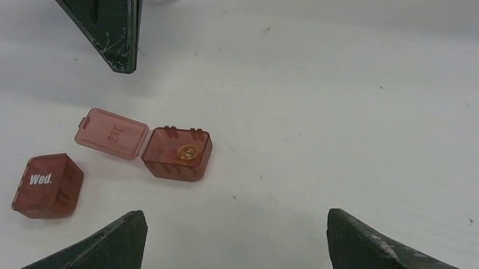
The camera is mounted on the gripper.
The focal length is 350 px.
Determine the physical width of the closed box at <47, 186>. Answer in meters. -> About 0.035 m, judging by the image.
Compute the norm of the vector from the open box at <179, 153> to the closed box at <47, 186>. Answer in meters. -> It's about 0.081 m.
